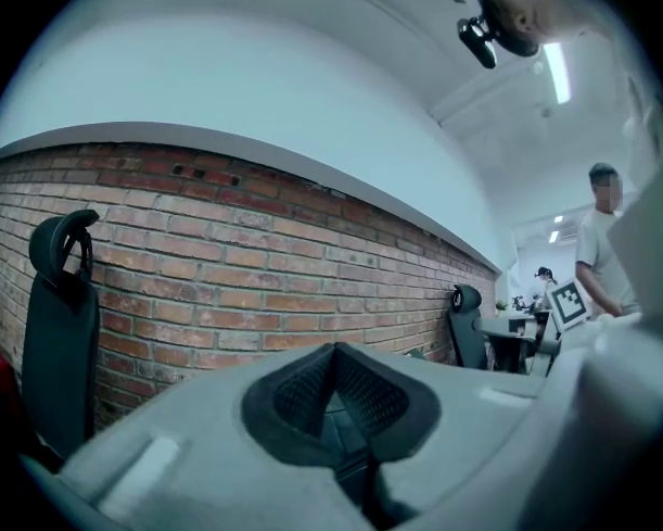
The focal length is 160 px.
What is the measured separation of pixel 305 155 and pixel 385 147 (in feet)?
1.319

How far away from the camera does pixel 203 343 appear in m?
0.346

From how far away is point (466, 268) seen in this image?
115.5 centimetres

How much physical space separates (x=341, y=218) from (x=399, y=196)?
0.800 feet

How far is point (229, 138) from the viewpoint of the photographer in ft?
1.071

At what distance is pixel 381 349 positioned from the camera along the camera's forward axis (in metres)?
0.611

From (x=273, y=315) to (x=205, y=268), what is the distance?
228 mm

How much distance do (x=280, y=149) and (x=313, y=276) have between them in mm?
384

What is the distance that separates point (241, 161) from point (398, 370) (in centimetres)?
63.7

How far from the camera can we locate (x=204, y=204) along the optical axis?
389 millimetres

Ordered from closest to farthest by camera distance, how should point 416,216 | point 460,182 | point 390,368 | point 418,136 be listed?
1. point 390,368
2. point 416,216
3. point 418,136
4. point 460,182

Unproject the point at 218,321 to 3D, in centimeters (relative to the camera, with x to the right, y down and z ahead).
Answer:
(-30.0, 15.0, 37.5)

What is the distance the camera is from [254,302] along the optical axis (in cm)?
42.7

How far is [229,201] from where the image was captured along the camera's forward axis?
424mm

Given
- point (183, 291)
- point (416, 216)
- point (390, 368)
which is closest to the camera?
point (390, 368)

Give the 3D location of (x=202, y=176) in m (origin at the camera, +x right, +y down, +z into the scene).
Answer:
(-0.393, -0.270, 0.387)

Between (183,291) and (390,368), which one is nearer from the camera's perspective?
(390,368)

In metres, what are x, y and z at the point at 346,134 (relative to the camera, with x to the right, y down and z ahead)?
(0.051, -0.467, 0.488)

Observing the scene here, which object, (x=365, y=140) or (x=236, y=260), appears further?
(x=365, y=140)

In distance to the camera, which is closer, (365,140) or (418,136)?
(365,140)

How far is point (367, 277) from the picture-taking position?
2.041 feet

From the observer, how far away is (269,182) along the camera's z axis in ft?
1.601

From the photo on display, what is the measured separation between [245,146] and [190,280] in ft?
1.278
